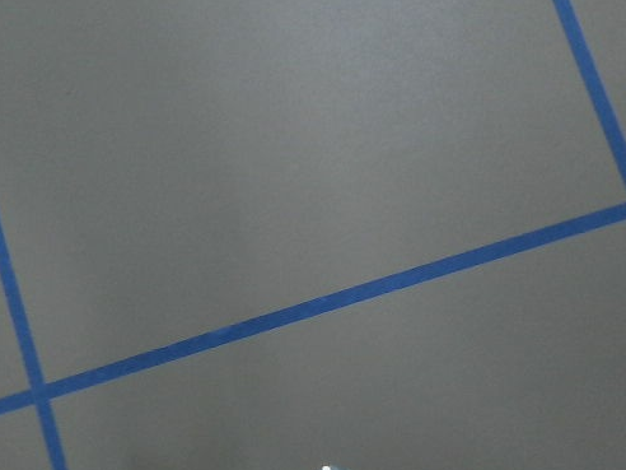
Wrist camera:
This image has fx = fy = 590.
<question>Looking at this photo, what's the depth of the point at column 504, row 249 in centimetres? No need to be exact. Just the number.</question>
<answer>36</answer>
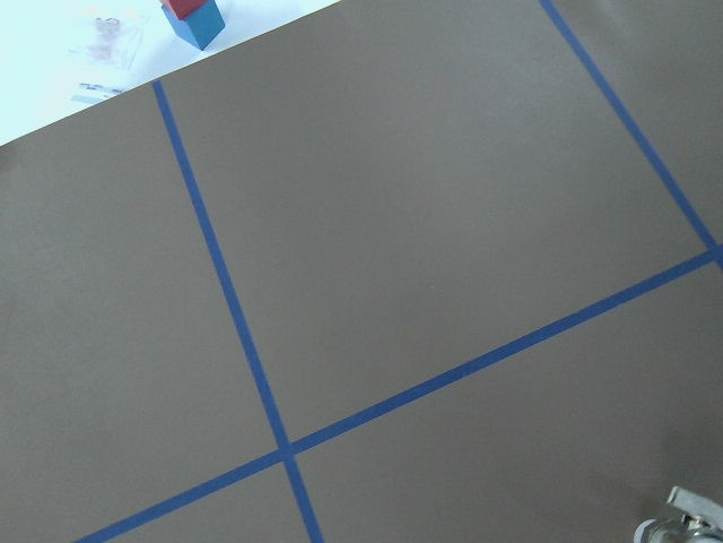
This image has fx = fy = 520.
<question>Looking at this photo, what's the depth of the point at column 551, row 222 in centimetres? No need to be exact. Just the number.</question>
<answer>47</answer>
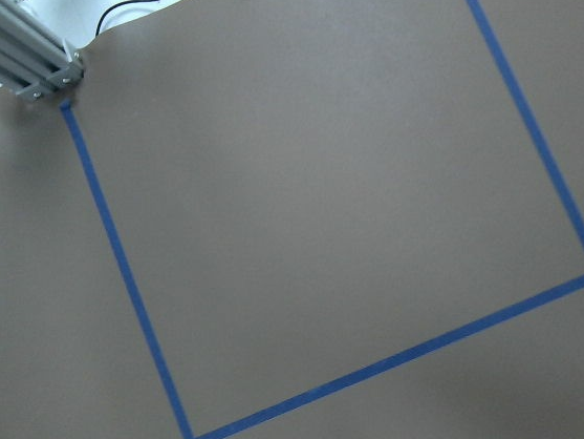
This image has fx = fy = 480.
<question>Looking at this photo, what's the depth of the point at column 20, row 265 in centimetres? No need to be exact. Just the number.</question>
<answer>49</answer>
